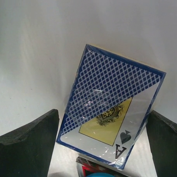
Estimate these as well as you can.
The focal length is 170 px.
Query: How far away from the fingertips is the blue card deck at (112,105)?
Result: I estimate 2.0 cm.
